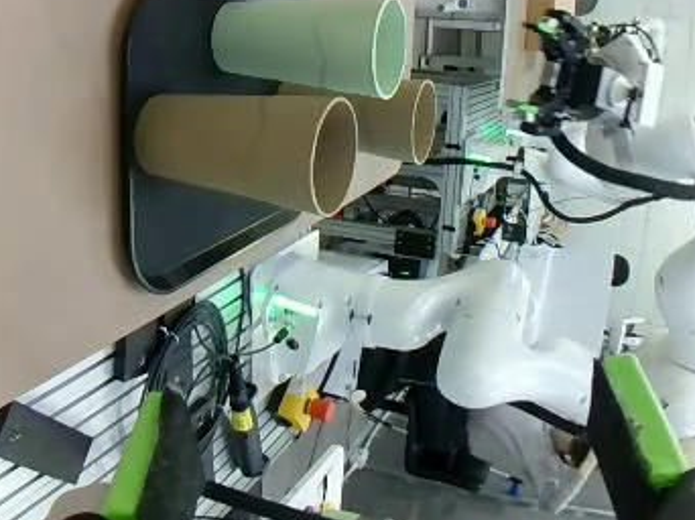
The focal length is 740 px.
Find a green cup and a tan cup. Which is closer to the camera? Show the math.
Green cup: at (336, 45), depth ≈ 58.5 cm
Tan cup: at (283, 151), depth ≈ 49.8 cm
Comparison: 49.8 < 58.5
Answer: tan cup
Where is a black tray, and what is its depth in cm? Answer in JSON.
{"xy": [183, 228], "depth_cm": 64.1}
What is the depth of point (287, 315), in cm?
110.8
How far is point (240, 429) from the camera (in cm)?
104.3
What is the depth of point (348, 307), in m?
1.102
